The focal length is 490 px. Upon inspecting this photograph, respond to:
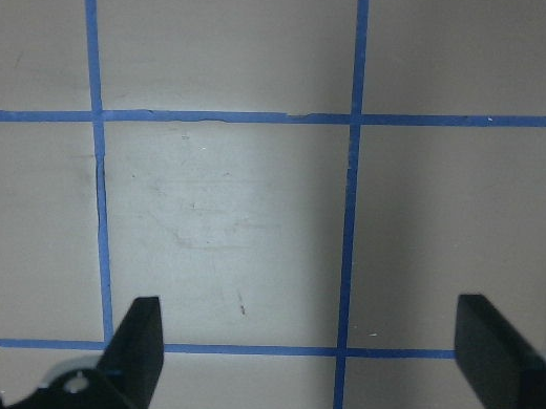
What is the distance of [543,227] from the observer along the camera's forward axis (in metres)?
0.470

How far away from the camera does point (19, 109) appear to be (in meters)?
0.452

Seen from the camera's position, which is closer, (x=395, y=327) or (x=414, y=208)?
(x=414, y=208)

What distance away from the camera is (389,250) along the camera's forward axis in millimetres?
479

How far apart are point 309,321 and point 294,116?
0.674 ft

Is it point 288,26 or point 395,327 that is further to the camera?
point 395,327

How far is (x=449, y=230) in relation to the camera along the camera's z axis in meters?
0.473

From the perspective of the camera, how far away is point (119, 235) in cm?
48.1

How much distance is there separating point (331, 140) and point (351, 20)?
0.351 feet

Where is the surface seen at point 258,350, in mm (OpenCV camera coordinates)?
(-14, 150, 509)

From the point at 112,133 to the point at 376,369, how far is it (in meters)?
0.352

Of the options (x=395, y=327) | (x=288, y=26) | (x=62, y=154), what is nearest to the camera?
(x=288, y=26)

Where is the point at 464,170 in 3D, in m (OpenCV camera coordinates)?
(0.179, -0.032, 0.458)

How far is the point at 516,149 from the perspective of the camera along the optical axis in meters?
0.452

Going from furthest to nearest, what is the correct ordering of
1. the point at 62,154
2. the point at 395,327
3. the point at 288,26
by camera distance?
the point at 395,327, the point at 62,154, the point at 288,26

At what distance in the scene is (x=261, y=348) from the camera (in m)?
0.508

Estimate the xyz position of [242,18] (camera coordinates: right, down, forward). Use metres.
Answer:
(-0.027, -0.165, 0.428)

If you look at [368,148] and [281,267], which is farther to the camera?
[281,267]

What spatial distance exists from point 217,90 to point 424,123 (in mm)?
192

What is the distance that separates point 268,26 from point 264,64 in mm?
33

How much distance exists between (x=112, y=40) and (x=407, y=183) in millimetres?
300

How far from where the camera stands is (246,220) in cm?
47.4

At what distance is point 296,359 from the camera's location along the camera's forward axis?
1.673ft
